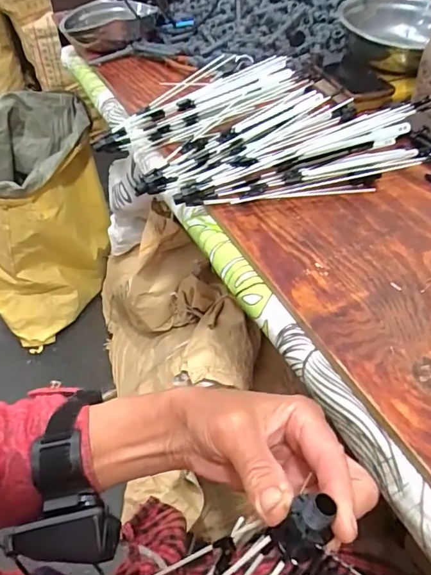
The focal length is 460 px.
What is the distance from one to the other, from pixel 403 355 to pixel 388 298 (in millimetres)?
67

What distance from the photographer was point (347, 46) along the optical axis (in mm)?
845

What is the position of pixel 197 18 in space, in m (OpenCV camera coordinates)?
(-0.042, -0.619, 1.048)

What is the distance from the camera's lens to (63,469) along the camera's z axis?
0.323m

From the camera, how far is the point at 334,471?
0.242 meters

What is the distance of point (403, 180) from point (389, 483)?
377 mm

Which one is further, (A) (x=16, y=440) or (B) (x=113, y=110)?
(B) (x=113, y=110)

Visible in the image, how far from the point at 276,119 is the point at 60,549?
0.557 m

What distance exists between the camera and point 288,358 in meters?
0.438

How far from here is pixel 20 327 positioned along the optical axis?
1.419 m

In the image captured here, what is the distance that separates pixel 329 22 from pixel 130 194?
21.21 inches

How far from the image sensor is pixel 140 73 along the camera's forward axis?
942mm

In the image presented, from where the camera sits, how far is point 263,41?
0.902 m

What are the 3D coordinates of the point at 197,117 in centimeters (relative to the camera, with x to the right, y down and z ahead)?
(-2.6, -24.5, 66.4)

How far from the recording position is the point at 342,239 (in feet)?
1.671

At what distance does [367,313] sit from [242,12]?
836mm

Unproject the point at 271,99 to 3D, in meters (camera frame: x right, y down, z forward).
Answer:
(0.082, -0.276, 0.671)

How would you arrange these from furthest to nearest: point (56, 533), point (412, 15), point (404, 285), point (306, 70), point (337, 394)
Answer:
point (412, 15)
point (306, 70)
point (404, 285)
point (337, 394)
point (56, 533)

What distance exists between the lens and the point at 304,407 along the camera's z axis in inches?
11.22

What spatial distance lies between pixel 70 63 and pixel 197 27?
0.305 m

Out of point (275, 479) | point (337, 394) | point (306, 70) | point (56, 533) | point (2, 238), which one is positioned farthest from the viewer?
point (2, 238)

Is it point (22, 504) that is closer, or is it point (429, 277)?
point (22, 504)

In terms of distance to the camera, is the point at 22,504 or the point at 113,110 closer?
the point at 22,504
